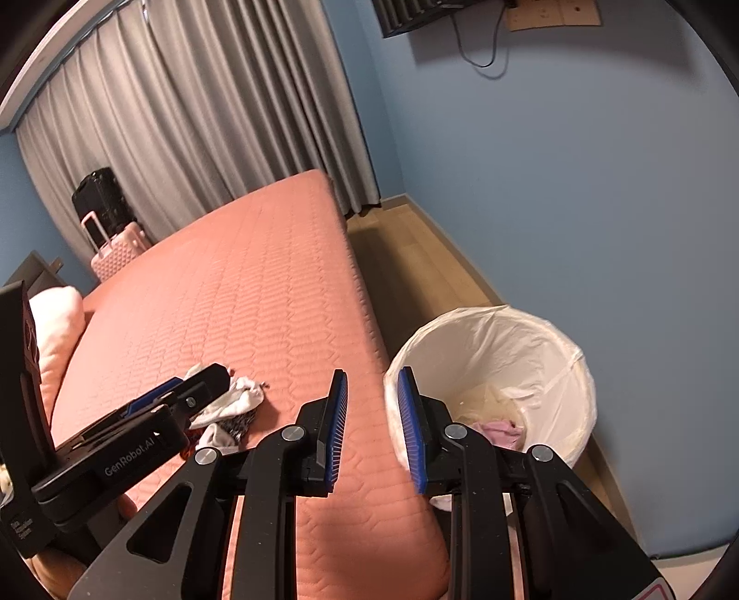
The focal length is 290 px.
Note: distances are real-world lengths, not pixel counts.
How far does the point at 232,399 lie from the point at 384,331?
800 mm

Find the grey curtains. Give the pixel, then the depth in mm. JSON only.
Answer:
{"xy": [208, 115], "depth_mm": 1145}

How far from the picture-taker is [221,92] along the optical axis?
110.6 cm

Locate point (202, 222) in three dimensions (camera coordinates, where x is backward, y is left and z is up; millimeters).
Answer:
(-1103, 765, 398)

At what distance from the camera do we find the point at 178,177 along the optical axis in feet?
4.250

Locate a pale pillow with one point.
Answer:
(60, 323)

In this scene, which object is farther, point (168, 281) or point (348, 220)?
point (348, 220)

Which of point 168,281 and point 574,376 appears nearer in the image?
point 574,376

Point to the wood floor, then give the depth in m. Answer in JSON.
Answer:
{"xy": [415, 258], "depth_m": 1.347}

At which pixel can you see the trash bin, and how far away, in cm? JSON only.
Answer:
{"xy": [572, 360], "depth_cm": 28.0}

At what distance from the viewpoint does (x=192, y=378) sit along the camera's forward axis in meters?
0.127

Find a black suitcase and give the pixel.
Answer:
(104, 194)

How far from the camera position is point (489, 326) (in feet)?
1.255

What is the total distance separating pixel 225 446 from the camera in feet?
0.925

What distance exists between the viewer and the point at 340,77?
121.4 cm

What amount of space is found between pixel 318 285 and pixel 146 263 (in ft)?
3.515

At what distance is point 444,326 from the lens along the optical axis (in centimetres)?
37.6

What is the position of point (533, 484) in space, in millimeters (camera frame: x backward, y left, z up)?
(-59, -45, -49)

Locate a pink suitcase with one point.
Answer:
(120,249)

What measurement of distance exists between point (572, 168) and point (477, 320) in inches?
15.39

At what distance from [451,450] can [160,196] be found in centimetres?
202.1

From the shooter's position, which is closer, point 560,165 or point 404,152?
point 560,165

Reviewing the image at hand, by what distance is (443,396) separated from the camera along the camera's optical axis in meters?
0.444
